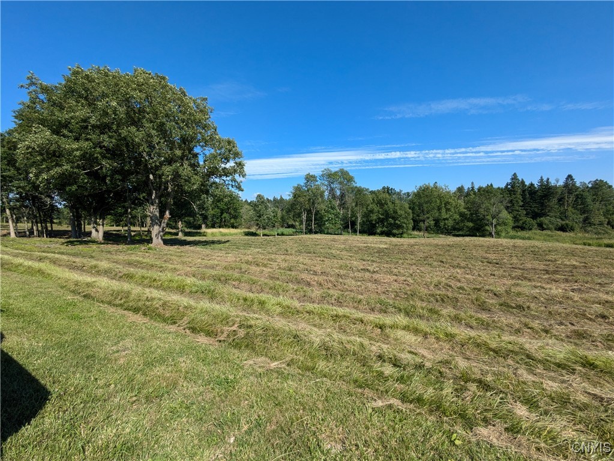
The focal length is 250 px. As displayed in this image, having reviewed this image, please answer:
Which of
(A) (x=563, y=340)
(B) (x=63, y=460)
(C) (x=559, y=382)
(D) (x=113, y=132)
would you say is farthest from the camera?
(D) (x=113, y=132)

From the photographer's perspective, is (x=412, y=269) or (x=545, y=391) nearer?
(x=545, y=391)

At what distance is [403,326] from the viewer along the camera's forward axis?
6516 millimetres

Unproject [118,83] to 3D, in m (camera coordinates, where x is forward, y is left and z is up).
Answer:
(22.23, 16.89, 13.21)

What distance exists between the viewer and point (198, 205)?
30.8 meters

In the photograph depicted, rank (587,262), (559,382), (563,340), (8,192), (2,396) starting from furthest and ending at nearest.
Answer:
(8,192)
(587,262)
(563,340)
(559,382)
(2,396)

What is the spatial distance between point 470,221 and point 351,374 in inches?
2883

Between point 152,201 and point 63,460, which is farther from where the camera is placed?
point 152,201

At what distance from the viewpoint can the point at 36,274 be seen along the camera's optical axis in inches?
467

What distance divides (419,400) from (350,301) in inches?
200

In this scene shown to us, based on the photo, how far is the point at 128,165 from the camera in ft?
79.1

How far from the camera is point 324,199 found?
70062 millimetres

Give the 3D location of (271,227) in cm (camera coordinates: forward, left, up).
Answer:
(6469, 923, 86)

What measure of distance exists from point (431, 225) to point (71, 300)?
7606 cm

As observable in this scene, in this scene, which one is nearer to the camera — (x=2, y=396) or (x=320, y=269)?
(x=2, y=396)

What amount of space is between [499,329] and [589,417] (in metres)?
3.39

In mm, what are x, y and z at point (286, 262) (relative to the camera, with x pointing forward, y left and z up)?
(16859, 1387, -2182)

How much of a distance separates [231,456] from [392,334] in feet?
14.4

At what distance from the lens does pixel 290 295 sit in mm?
9859

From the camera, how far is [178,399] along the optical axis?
3801 millimetres

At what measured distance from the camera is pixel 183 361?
16.0 ft

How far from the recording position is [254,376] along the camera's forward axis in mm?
4508

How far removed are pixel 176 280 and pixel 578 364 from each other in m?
12.3
